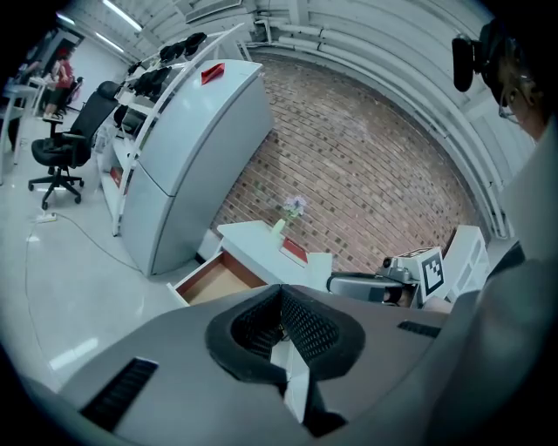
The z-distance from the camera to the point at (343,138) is 1017 millimeters.
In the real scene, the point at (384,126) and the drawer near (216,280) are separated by 1885 millimeters, point to point.
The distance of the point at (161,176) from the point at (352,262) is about 1544 millimeters.
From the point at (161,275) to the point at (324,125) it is 1947 millimeters.
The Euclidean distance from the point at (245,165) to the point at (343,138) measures 949 millimeters.
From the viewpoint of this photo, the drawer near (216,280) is 607 millimeters away.
